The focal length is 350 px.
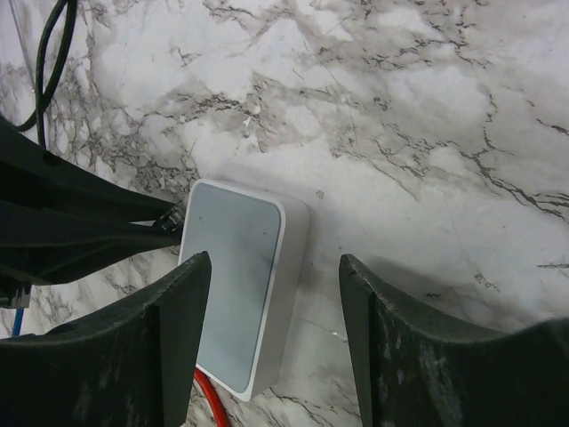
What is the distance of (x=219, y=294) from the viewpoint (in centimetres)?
18.3

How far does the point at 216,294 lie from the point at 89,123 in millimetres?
229

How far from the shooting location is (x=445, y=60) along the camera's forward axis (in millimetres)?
140

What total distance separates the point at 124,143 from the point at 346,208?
0.666 ft

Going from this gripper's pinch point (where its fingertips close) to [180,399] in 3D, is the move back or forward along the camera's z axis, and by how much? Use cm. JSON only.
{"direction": "back", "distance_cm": 4.2}

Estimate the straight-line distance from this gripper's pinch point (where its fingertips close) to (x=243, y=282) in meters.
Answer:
0.032

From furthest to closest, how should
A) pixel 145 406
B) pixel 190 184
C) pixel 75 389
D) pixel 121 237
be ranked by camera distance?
pixel 190 184 → pixel 121 237 → pixel 145 406 → pixel 75 389

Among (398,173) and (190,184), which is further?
(190,184)

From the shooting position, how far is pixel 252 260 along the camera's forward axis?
0.557ft

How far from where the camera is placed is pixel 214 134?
21.8 centimetres

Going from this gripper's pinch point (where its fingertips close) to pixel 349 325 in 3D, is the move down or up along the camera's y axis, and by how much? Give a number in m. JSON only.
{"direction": "down", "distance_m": 0.019}

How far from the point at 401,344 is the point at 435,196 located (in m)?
0.091

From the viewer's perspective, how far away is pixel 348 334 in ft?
0.412

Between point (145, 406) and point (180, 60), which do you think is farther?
point (180, 60)

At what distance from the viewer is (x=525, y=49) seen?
4.91 inches

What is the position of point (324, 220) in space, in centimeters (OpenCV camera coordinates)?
(1.8, 0.2, 17.2)

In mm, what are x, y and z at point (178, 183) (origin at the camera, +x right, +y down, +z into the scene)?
(-75, -22, 239)

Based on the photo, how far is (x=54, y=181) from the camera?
17.3 centimetres

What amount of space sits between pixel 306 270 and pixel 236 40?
0.467 ft

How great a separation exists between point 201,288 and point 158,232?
8.9 cm

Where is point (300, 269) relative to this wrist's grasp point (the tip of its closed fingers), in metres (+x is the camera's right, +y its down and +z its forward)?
(0.012, 0.008, 0.030)

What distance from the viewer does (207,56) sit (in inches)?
8.75

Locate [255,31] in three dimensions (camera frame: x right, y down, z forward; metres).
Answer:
(-0.018, -0.106, 0.199)

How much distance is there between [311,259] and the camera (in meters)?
0.177

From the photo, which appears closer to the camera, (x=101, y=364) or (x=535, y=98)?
(x=101, y=364)

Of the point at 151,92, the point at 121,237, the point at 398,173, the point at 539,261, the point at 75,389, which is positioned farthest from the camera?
the point at 151,92

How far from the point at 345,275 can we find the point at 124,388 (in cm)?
8.3
